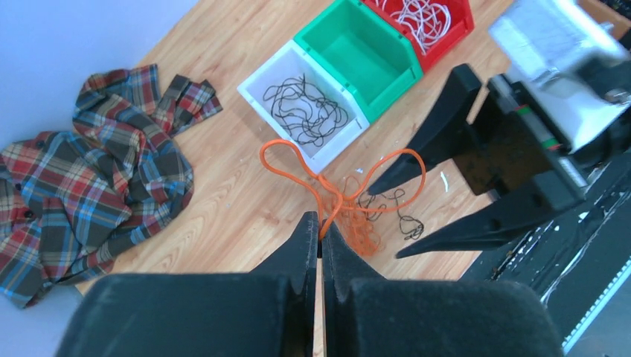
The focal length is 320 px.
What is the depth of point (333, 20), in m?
0.533
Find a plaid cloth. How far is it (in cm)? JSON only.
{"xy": [97, 181], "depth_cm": 53.1}
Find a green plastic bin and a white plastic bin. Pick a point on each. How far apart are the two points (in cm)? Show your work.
Green plastic bin: pixel (362, 51), depth ≈ 57.6 cm
White plastic bin: pixel (290, 63), depth ≈ 52.7 cm
Offset in the image plane ≈ 13.1 cm
Depth offset = 57.6 - 52.7 = 4.9 cm
Distance = √(offset in the image plane² + depth offset²) = √(13.1² + 4.9²) = 14.0 cm
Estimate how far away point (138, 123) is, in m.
0.573
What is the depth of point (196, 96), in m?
0.587
